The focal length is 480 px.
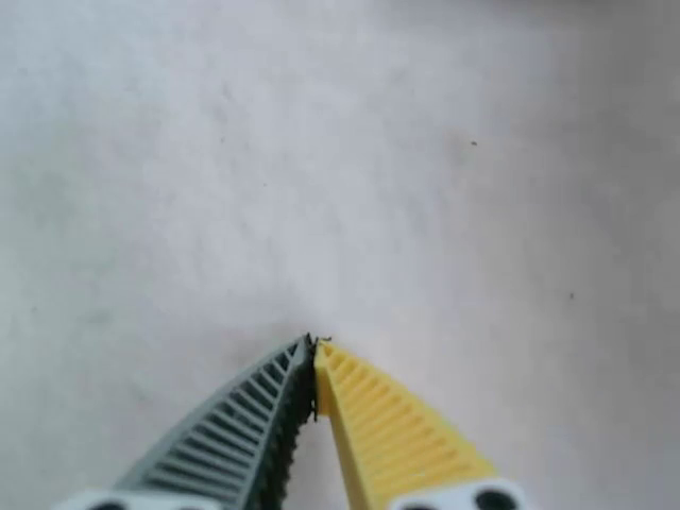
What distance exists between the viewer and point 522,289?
14.3 cm

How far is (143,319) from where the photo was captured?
0.497 ft

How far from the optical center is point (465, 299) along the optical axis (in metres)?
0.144

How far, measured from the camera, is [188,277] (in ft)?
0.501

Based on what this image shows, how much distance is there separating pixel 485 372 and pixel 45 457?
0.443ft

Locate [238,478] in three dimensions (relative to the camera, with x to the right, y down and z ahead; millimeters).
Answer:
(-18, 38, 83)

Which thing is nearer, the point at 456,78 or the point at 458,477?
the point at 458,477

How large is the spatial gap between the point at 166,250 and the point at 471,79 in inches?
4.47

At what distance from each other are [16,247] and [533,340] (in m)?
0.168

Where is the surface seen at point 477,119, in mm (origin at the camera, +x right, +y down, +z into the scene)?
(44, -44, 154)

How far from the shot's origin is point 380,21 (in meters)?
0.164

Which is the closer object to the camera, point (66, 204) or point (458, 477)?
point (458, 477)

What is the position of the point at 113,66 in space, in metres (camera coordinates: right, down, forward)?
(-0.080, -0.067, 0.169)

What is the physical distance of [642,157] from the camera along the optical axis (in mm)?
147

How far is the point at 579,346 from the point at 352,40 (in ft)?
0.397

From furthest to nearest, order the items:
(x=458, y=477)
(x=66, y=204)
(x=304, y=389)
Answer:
(x=66, y=204) > (x=304, y=389) > (x=458, y=477)

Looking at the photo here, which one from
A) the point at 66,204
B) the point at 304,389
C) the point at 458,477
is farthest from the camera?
the point at 66,204

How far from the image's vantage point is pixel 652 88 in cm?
15.1

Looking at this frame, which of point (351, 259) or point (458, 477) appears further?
point (351, 259)

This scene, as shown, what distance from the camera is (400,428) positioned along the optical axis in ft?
0.315

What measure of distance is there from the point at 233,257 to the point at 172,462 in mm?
78

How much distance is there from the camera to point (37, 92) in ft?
0.558

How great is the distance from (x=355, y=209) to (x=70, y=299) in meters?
0.096
